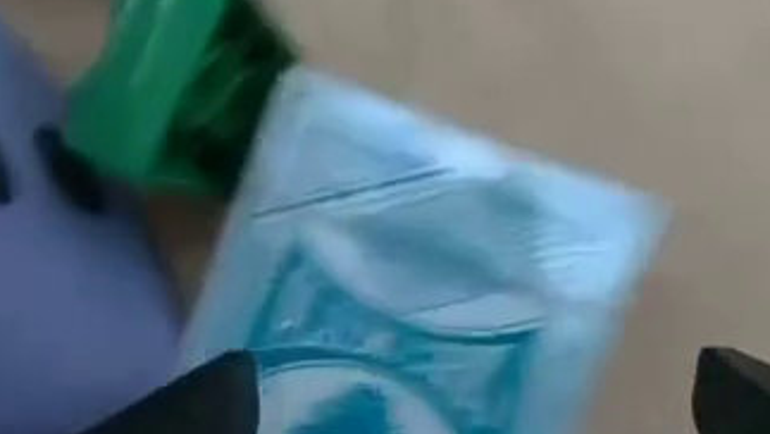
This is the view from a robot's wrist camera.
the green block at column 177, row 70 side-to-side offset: left 4.3cm
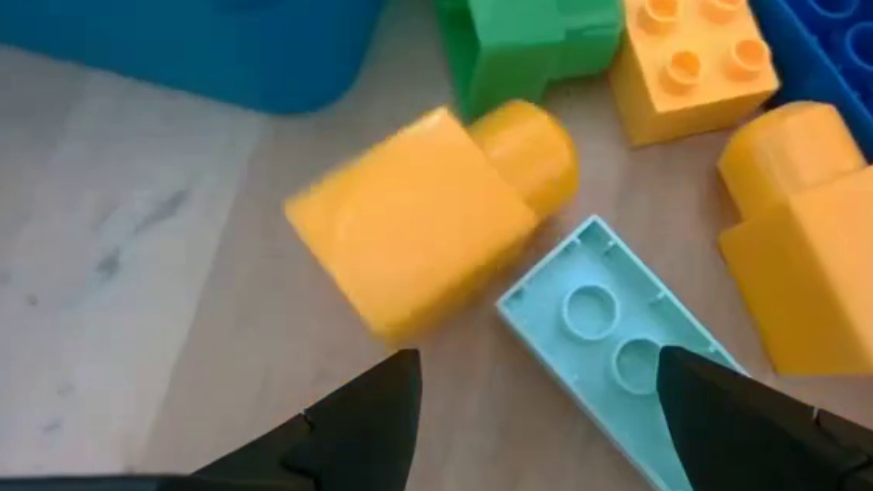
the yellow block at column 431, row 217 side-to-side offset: left 2.2cm
